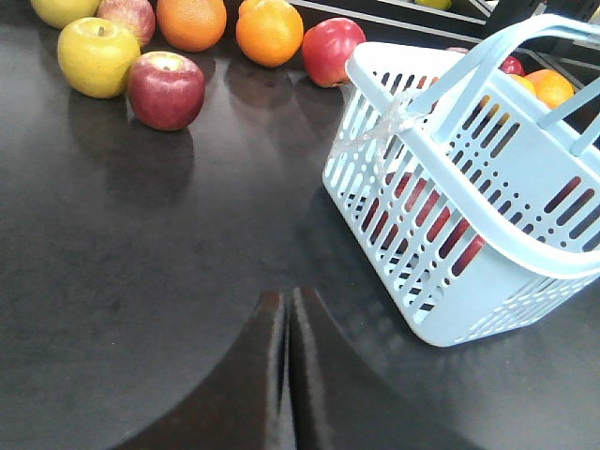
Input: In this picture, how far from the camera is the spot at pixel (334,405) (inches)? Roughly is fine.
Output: 3 in
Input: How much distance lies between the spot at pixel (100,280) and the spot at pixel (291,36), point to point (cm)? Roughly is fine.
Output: 44 cm
